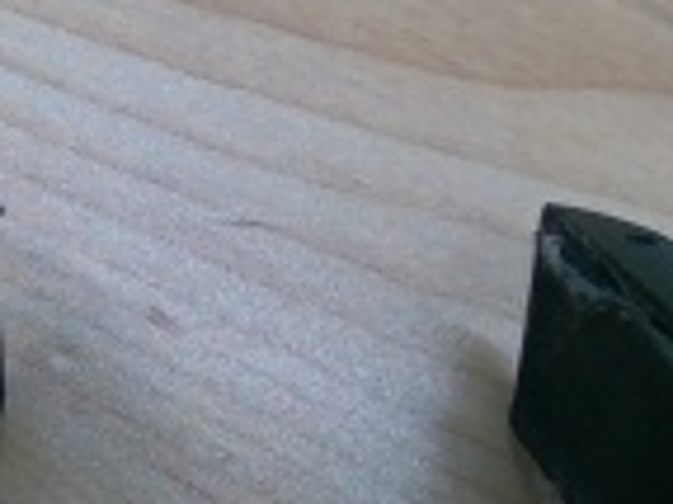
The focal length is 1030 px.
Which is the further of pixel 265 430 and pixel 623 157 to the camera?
pixel 623 157

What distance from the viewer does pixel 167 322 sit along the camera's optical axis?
0.363 ft

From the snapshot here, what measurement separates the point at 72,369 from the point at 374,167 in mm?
43

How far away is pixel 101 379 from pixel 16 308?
1.3cm

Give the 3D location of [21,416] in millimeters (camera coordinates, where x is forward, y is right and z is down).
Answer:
(103, -33, 17)

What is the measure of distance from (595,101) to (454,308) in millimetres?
36

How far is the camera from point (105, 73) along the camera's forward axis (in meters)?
0.125

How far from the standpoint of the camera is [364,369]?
11.1 cm

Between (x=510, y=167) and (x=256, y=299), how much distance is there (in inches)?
1.40

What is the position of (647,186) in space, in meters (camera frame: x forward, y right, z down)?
(0.128, 0.036, -0.008)

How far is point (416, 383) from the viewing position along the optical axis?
11.1 cm

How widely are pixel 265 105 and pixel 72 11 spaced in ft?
0.094

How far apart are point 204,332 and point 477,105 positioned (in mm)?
46

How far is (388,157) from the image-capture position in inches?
4.93

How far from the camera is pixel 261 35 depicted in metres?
0.132

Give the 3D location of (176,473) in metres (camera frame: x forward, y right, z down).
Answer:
(0.103, -0.016, 0.022)

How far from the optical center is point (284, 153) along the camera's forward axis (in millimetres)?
123

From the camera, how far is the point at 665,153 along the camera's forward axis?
13.1 centimetres

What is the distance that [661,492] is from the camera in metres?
0.077
